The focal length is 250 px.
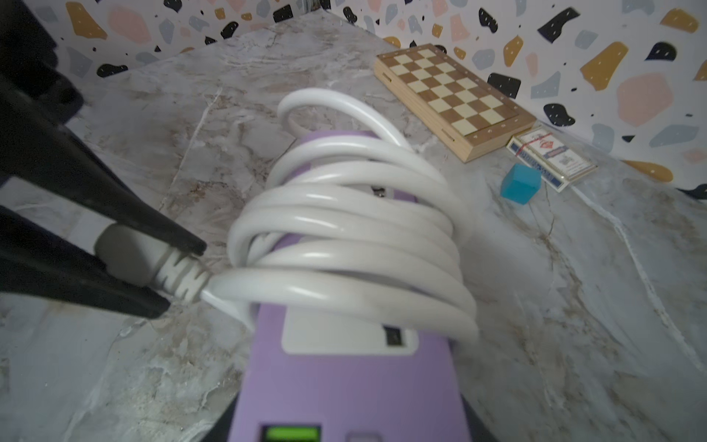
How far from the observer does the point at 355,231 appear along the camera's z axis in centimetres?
6.1

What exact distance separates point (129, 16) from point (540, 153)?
2.397ft

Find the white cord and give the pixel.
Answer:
[344, 225]

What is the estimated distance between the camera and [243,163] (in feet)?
1.055

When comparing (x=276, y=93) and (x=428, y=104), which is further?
(x=276, y=93)

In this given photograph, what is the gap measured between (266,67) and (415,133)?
30.0cm

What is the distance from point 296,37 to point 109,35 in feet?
1.130

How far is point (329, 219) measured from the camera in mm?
62

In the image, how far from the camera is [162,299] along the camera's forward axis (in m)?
0.087

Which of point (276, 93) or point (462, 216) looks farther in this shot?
point (276, 93)

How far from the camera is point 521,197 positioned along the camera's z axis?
0.964 ft

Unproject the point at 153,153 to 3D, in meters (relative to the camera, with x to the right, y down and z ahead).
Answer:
(-0.258, -0.081, 0.327)

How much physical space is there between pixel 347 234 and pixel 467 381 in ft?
0.676

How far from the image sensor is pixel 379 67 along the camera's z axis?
1.408 feet

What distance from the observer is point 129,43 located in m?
0.482

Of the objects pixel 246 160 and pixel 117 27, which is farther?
pixel 117 27

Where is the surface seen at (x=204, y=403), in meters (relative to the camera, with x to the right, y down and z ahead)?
(-0.108, 0.130, 0.186)

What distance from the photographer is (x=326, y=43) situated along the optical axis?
51.4 cm
